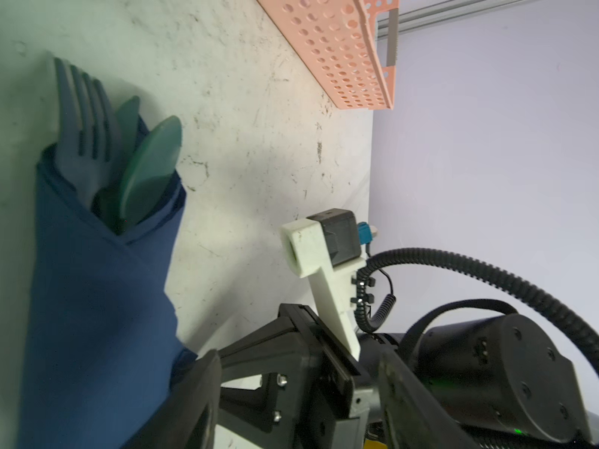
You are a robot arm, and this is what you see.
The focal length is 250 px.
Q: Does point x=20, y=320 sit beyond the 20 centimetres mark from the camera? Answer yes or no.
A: no
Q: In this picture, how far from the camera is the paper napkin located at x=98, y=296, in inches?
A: approximately 4.0 inches
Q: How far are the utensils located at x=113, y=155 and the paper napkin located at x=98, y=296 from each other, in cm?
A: approximately 5.5 centimetres
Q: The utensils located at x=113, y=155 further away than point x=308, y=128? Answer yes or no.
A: no
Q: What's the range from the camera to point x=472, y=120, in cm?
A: approximately 60.7 centimetres
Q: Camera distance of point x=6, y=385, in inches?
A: approximately 3.7 inches
